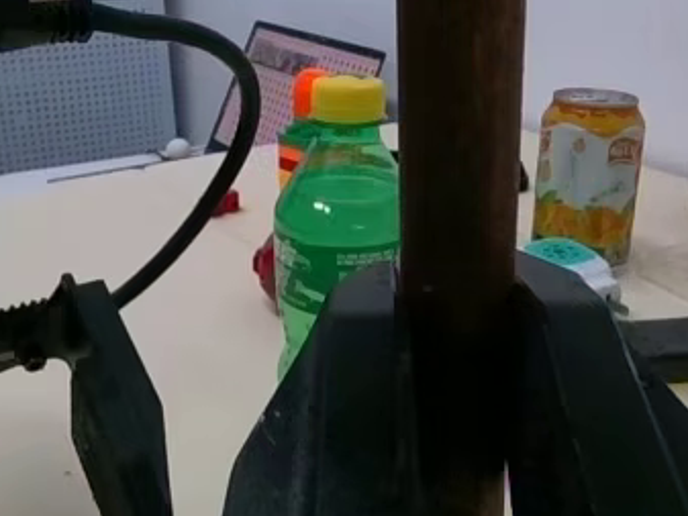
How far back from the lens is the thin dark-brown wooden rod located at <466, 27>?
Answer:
2.8 inches.
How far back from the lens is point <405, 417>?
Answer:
2.7 inches.
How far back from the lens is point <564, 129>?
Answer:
19.5 inches.
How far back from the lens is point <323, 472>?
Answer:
2.5 inches.
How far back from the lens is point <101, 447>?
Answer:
6.6 inches.
